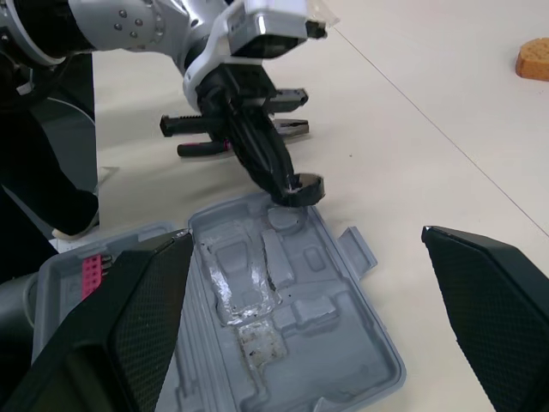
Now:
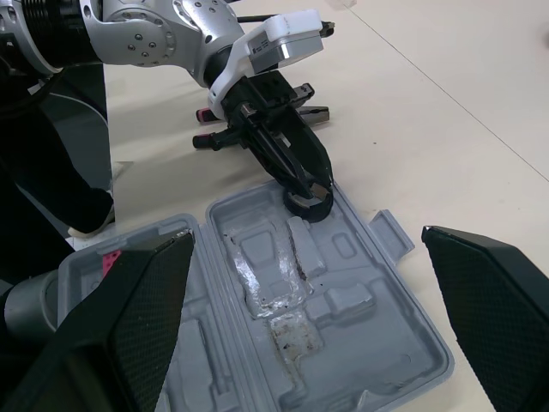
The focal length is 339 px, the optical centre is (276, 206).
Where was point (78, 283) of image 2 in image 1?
[57, 285]
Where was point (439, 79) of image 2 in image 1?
[417, 101]
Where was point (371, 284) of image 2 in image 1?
[336, 297]
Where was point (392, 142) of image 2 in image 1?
[368, 161]
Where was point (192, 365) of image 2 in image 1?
hidden
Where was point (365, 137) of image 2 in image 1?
[343, 155]
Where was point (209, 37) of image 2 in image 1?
moved
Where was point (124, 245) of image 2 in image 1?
[104, 250]
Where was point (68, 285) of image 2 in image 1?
[46, 287]
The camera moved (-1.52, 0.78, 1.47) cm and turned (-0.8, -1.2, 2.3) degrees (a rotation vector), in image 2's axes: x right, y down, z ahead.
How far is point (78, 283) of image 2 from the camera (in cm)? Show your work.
Same point in image 1: (57, 285)
Lens distortion: small
Corrected for the turn = (57, 285) rotated by (0.8, 1.2, -2.3) degrees = (71, 287)
Shift in x = 71 - 78 = -7 px, too small to triangulate
Depth by eye ≈ 28.0 cm
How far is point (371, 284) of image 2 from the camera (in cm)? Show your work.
Same point in image 1: (336, 297)
Lens distortion: small
Corrected for the turn = (336, 297) rotated by (0.8, 1.2, -2.3) degrees = (347, 290)
Shift in x = 347 - 371 = -24 px
Pixels from centre = 347 - 276 = 71 px
Depth = (focal length × move right - pixels from centre × move ahead) / shift = (339 × (-1.52) - 71 × 1.47) / (-24) = (-515.28 - 104.37) / (-24) = -619.65 / (-24) = 25.8 cm
